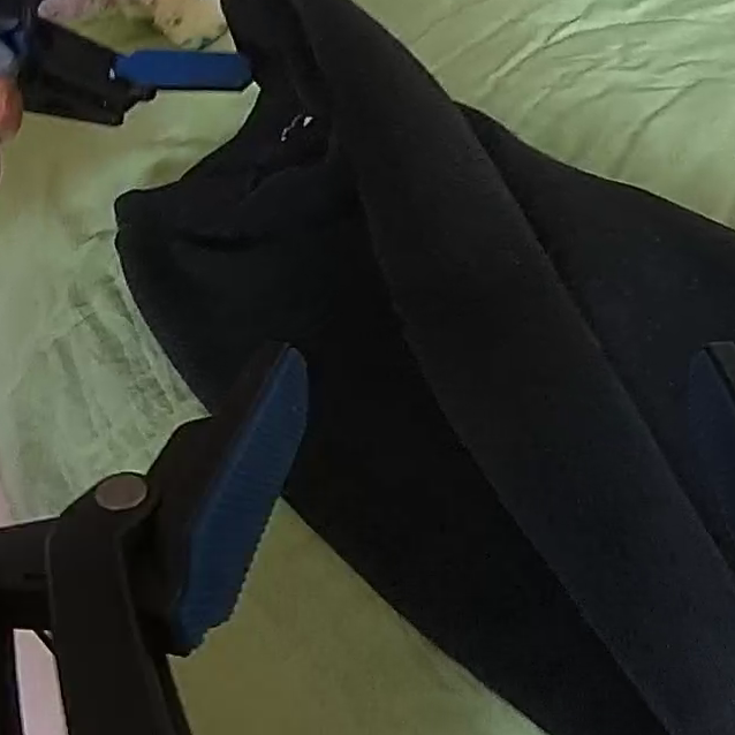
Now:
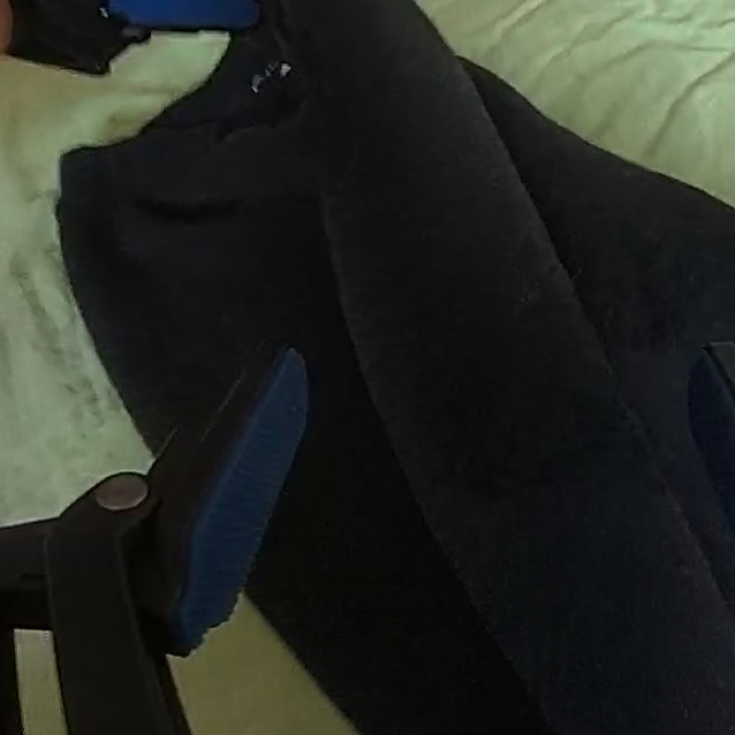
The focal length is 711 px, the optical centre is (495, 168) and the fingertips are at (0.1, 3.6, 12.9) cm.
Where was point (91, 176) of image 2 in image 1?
[142, 215]
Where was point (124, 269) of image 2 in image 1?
[182, 290]
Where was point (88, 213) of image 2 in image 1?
[143, 246]
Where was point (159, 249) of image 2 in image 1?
[214, 270]
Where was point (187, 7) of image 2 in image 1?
[188, 68]
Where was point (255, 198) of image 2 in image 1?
[288, 230]
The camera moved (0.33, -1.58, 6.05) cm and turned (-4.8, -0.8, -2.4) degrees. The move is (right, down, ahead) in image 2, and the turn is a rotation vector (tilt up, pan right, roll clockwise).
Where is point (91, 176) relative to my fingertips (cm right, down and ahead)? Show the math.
Match in image 1: (142, 215)
Lens distortion: too large to triangulate
Estimated depth ≈ 27.8 cm
Right of the camera ≈ -17.9 cm
Down from the camera ≈ 0.4 cm
Offset = (right, down, depth) - fingertips = (-17.9, 0.4, 27.8) - (0.1, 3.6, 12.9) = (-18.0, -3.2, 14.9) cm
Would the fingertips close on that exact spot? no
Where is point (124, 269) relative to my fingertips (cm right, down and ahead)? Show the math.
Match in image 1: (182, 290)
Lens distortion: too large to triangulate
Estimated depth ≈ 24.0 cm
Right of the camera ≈ -14.0 cm
Down from the camera ≈ 3.8 cm
Offset = (right, down, depth) - fingertips = (-14.0, 3.8, 24.0) - (0.1, 3.6, 12.9) = (-14.1, 0.2, 11.1) cm
Would the fingertips close on that exact spot? no
